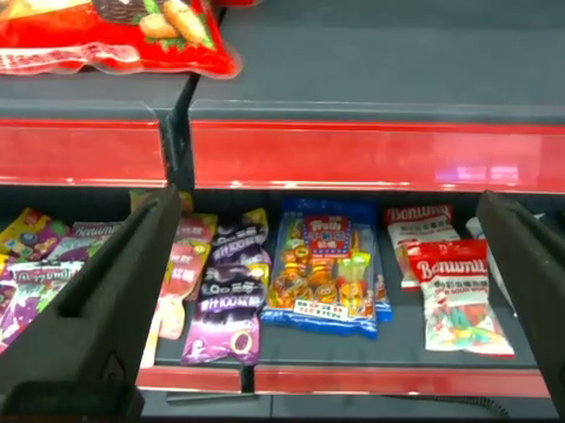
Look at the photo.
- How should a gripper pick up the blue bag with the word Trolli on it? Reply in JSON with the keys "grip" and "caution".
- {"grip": "Pinch the bag gently by an edge or a loose fold of the wrapper", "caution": "Avoid squeezing hard, since the soft packaging could tear or the contents could be crushed"}
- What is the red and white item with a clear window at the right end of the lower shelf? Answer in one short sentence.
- It is a bag of colourful gummy candy.
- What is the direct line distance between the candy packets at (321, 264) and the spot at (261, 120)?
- ~32.3 cm
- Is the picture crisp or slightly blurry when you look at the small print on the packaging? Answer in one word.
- Blurry
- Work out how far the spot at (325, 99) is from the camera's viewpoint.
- ~20.8 cm
